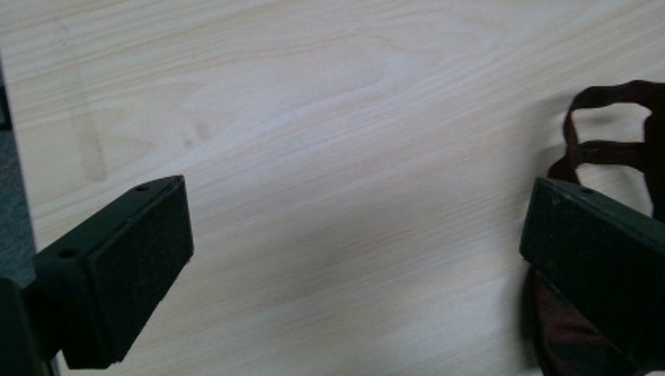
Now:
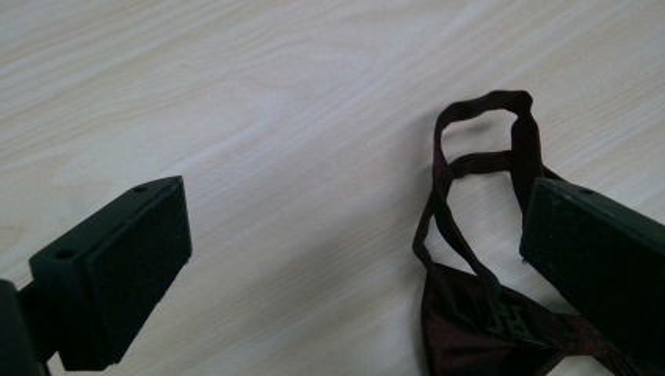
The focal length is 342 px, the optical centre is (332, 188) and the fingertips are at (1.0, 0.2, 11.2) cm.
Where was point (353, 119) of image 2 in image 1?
[477, 92]
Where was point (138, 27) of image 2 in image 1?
out of view
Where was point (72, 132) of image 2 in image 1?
[206, 62]
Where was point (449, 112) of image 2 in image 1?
[584, 95]
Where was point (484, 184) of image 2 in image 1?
[601, 175]
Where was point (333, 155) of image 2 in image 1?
[453, 123]
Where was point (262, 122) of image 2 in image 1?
[388, 81]
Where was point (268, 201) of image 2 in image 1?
[386, 156]
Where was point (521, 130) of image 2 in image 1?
[656, 125]
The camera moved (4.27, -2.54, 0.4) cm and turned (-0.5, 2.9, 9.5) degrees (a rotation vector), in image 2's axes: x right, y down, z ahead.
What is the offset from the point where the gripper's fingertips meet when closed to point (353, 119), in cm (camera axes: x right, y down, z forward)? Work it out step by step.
Same point in image 1: (477, 92)
Lens distortion: small
Corrected for the turn = (477, 92) rotated by (0.5, -2.9, -9.5) degrees = (440, 70)
Disparity in x = 440 − 353 = 87 px
Pixels from centre = 440 − 332 = 108 px
Depth = (focal length × move right − pixels from centre × move ahead) / disparity = (342 × 4.27 − 108 × 0.4) / 87 = (1460.34 − 43.2) / 87 = 1417.14 / 87 = 16.3 cm
Right of the camera = (x − centre x) × depth / focal length = (353 − 332) × 16.3 / 342 = 1.0 cm
Down from the camera = (y − centre y) × depth / focal length = (119 − 188) × 16.3 / 342 = -3.3 cm
From the fingertips = (right, down, depth) − fingertips = (1.0, -3.3, 16.3) − (1.0, 0.2, 11.2) = (0.0, -3.5, 5.1) cm
Between the fingers? no
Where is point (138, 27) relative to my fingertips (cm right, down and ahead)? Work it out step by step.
Same point in image 1: out of view, so can't triangulate
Depth ≈ 17.0 cm
Right of the camera ≈ -9.8 cm
Down from the camera ≈ -8.1 cm
From the fingertips = (right, down, depth) − fingertips = (-9.8, -8.1, 17.0) − (1.0, 0.2, 11.2) = (-10.8, -8.3, 5.8) cm
Between the fingers? no
